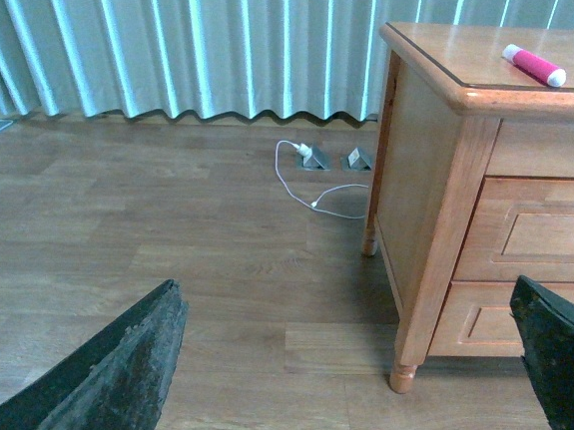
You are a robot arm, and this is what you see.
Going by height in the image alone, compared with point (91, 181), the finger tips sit lower.
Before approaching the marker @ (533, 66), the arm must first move 22.0 centimeters right and 0.3 centimeters up.
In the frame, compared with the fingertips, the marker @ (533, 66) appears higher.
